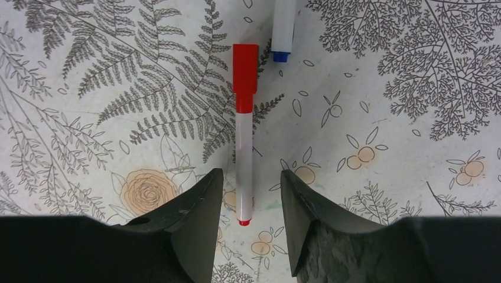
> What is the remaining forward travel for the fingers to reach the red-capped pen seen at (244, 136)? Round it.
1 cm.
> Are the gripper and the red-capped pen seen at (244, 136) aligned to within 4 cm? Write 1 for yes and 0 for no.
1
